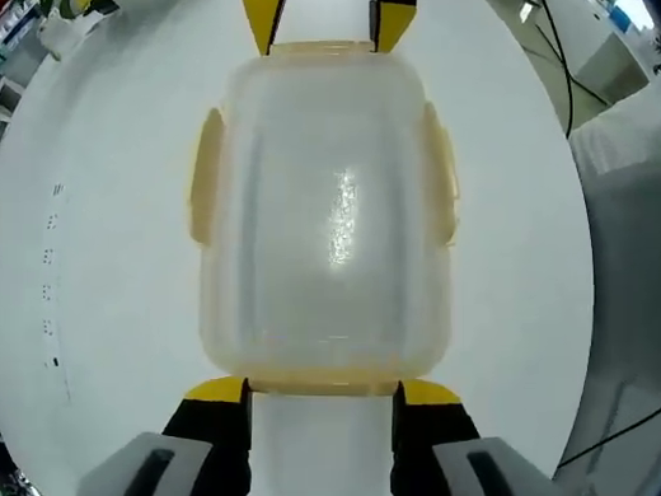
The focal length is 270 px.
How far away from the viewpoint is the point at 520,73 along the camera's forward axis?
8.01 inches

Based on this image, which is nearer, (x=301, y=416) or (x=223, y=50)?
(x=301, y=416)

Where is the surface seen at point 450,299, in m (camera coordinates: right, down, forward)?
(0.083, 0.035, 0.170)

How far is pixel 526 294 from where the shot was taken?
0.554ft

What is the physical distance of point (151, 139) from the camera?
0.638 feet

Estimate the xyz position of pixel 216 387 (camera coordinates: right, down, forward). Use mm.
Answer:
(-42, 52, 85)

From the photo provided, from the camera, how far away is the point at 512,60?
207mm

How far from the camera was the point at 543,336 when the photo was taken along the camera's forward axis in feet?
0.54

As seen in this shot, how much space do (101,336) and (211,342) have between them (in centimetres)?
12.5

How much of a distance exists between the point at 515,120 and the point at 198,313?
12.64 inches

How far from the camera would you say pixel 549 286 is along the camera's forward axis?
169 mm

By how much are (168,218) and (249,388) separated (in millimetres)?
153

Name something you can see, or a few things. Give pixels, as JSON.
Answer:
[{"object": "clear plastic container", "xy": [326, 211]}, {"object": "grey covered bulk", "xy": [645, 232]}, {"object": "round white table", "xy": [87, 258]}]

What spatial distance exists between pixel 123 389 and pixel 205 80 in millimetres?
297

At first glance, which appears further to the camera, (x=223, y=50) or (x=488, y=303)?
(x=223, y=50)

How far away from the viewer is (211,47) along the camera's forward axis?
0.21 m

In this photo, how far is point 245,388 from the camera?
8.9 centimetres
